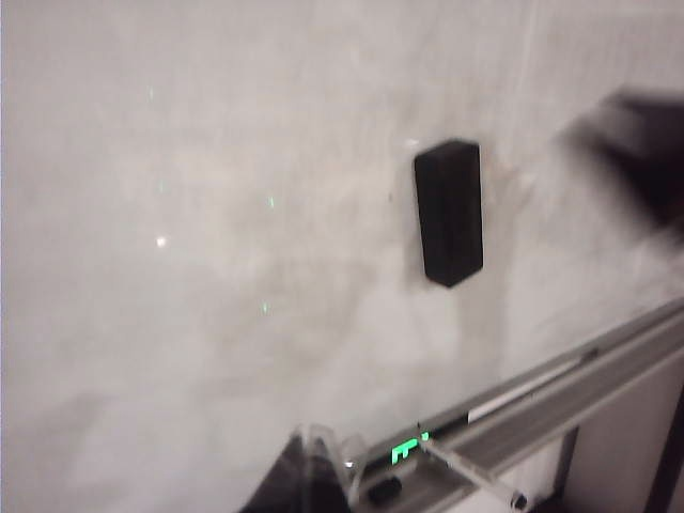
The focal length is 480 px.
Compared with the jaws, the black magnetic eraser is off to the right.
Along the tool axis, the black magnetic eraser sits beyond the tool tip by 32 centimeters.
